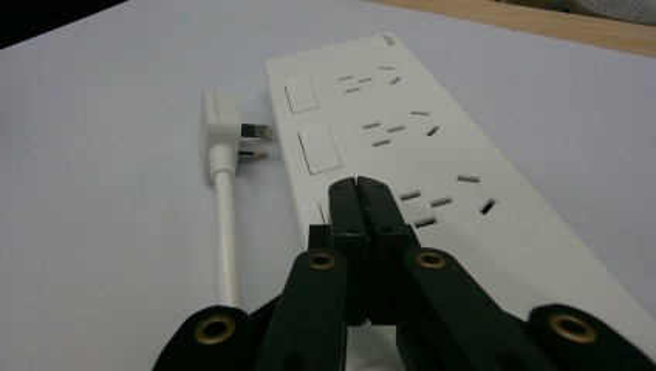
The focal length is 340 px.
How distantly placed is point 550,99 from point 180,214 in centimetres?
21.1

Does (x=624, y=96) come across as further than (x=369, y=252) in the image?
Yes

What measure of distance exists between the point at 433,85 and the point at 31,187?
0.230m

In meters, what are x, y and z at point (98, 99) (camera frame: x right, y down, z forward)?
(-0.173, -0.065, 0.252)

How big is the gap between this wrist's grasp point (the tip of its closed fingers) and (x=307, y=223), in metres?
0.019

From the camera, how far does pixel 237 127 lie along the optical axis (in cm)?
15.7

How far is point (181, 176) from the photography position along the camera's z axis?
18.3 centimetres

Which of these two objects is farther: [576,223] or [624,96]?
[624,96]

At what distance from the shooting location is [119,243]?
15.7 centimetres

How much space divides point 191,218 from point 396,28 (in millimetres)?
218

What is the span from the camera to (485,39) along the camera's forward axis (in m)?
0.243

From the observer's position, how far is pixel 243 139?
19.5cm

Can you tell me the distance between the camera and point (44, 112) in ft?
0.815

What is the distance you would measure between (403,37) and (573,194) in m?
0.171

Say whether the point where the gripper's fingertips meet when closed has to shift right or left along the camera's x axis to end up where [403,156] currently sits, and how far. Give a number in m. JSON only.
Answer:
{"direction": "right", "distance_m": 0.022}

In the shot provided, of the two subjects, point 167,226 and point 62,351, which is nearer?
point 62,351

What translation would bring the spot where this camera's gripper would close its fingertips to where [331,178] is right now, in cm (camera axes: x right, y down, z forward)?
(-0.7, -0.9, 2.3)

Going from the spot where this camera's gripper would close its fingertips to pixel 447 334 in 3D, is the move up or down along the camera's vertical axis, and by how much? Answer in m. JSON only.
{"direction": "down", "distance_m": 0.017}

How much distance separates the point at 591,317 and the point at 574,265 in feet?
0.177

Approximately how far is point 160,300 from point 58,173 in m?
0.123

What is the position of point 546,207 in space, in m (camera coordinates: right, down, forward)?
(0.075, 0.008, 0.114)

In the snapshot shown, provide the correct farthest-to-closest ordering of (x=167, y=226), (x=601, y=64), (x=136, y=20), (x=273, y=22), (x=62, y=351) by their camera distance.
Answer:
(x=136, y=20) → (x=273, y=22) → (x=601, y=64) → (x=167, y=226) → (x=62, y=351)

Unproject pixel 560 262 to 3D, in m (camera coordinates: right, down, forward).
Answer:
(0.071, 0.023, 0.101)

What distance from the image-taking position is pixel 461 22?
26.6 cm

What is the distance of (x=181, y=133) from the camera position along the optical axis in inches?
8.25

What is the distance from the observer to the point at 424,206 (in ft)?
0.394

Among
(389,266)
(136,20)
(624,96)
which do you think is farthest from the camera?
(136,20)
